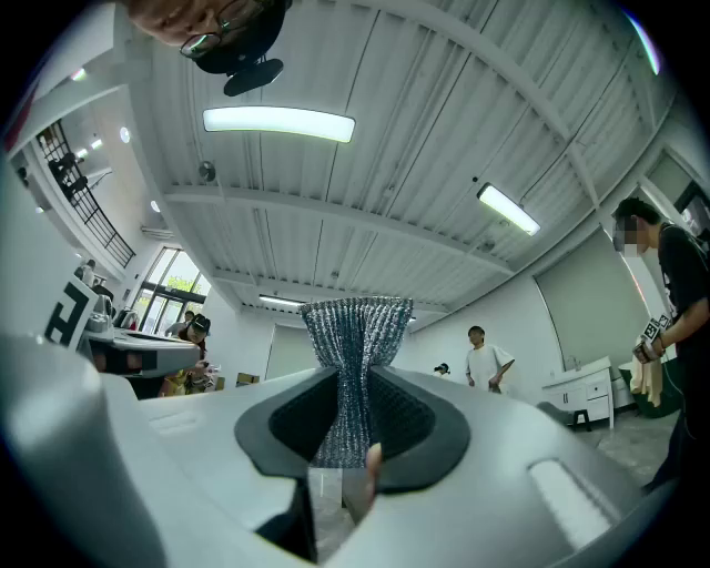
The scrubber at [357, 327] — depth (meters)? Approximately 0.10 m.
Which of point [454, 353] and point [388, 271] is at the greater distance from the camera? Point [454, 353].
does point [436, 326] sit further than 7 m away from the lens No.
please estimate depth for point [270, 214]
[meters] Approximately 1.87 m.
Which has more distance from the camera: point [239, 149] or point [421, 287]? Point [421, 287].
